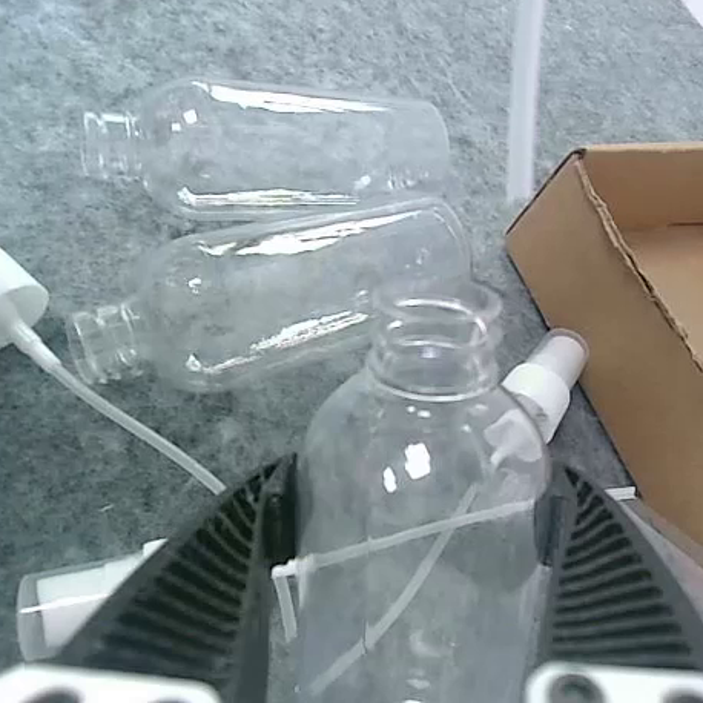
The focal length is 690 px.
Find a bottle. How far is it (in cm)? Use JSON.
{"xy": [220, 149], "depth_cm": 25.1}
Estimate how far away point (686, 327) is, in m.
0.31
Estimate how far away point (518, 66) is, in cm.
36.3
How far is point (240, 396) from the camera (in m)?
0.21
